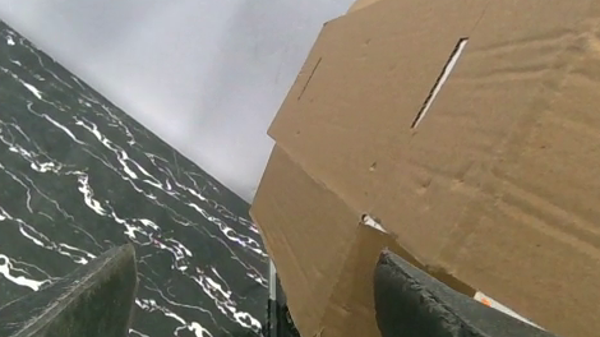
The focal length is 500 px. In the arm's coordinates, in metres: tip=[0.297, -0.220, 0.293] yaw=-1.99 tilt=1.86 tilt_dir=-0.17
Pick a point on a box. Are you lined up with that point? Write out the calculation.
Box: pixel (540, 194)
Going straight down, the gripper lands: below the picture
Gap right in the picture ≈ 0.032 m
Gap up in the picture ≈ -0.018 m (measured parallel to the ground, though from here the point appears above the landing spot)
Picture right, in the arm's axes = (cos(yaw), sin(yaw)) = (cos(-1.99), sin(-1.99)) = (-0.407, -0.913)
Picture up, in the arm's axes = (-sin(yaw), cos(yaw)) = (0.913, -0.407)
Move = gap right * picture right + gap up * picture up = 0.032 * (-0.407, -0.913) + (-0.018) * (0.913, -0.407) = (-0.029, -0.022) m
Target = tip + move = (0.297, -0.220) + (-0.029, -0.022) = (0.268, -0.242) m
Length of the move = sqrt((-0.029)^2 + (-0.022)^2) = 0.036 m
Lined up (within 0.02 m)? 0.036 >= 0.02, so no
